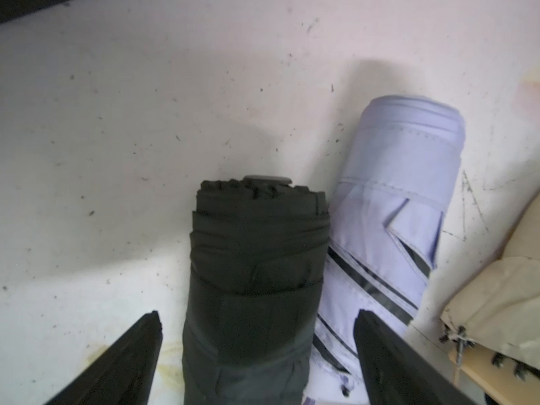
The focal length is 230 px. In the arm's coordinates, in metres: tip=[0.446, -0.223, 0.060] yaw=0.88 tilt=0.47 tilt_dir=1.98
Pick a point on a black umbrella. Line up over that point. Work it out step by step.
Black umbrella: at (254, 246)
Where the gripper would land: (258, 325)
Gap right in the image: about -0.003 m
Gap up in the image: about 0.033 m
Image right, in the arm's axes = (cos(yaw), sin(yaw)) = (cos(0.88), sin(0.88)) = (0.637, 0.771)
Image up, in the arm's axes = (-sin(yaw), cos(yaw)) = (-0.771, 0.637)
Move = gap right * image right + gap up * image up = -0.003 * (0.637, 0.771) + 0.033 * (-0.771, 0.637) = (-0.027, 0.019) m
Target = tip + move = (0.446, -0.223) + (-0.027, 0.019) = (0.419, -0.204) m
Length of the move = sqrt((-0.027)^2 + 0.019^2) = 0.033 m
Lined up before moving (within 0.02 m)? 0.033 >= 0.02, so no
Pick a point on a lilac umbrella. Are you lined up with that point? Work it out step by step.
Lilac umbrella: at (402, 182)
Where the gripper would land: (258, 325)
Gap right in the image: about 0.071 m
Gap up in the image: about 0.056 m
Image right, in the arm's axes = (cos(yaw), sin(yaw)) = (cos(0.88), sin(0.88)) = (0.637, 0.771)
Image up, in the arm's axes = (-sin(yaw), cos(yaw)) = (-0.771, 0.637)
Move = gap right * image right + gap up * image up = 0.071 * (0.637, 0.771) + 0.056 * (-0.771, 0.637) = (0.002, 0.090) m
Target = tip + move = (0.446, -0.223) + (0.002, 0.090) = (0.448, -0.133) m
Length of the move = sqrt(0.002^2 + 0.090^2) = 0.090 m
Lined up (within 0.02 m)? 0.090 >= 0.02, so no
